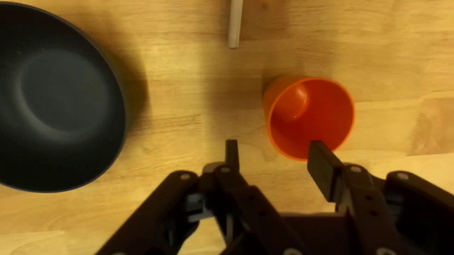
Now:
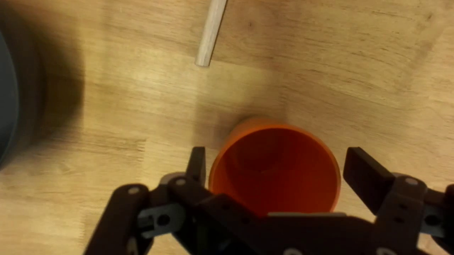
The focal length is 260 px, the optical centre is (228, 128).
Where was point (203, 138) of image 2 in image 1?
[244, 102]
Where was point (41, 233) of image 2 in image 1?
[137, 201]
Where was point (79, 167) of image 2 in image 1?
[156, 145]
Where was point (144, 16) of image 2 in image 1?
[182, 19]
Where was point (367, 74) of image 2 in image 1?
[360, 23]
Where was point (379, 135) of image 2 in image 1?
[377, 68]
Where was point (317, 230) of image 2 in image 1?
on the gripper
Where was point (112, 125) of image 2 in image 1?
[174, 108]
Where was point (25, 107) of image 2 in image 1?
[127, 107]
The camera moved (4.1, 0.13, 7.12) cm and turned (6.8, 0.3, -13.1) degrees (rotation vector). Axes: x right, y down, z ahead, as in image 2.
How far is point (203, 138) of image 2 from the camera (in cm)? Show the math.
Same point in image 1: (244, 102)
Lens distortion: small
Corrected for the turn = (244, 102) rotated by (-6.8, -0.3, 13.1) degrees = (245, 137)
Parallax in x = 245 - 203 = 42 px
Pixels from centre = 245 - 228 = 17 px
Depth = (focal length · move right - pixels from centre · move ahead) / parallax = (260 · 4.1 - 17 · 7.12) / 42 = (1066 - 121.04) / 42 = 944.96 / 42 = 22.5 cm
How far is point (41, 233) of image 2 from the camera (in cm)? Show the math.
Same point in image 1: (137, 201)
Lens distortion: small
Corrected for the turn = (137, 201) rotated by (-6.8, -0.3, 13.1) degrees = (114, 211)
Parallax in x = 114 - 41 = 73 px
Pixels from centre = 114 - 228 = -114 px
Depth = (focal length · move right - pixels from centre · move ahead) / parallax = (260 · 4.1 - (-114) · 7.12) / 73 = (1066 - (-811.68)) / 73 = 1877.68 / 73 = 25.7 cm
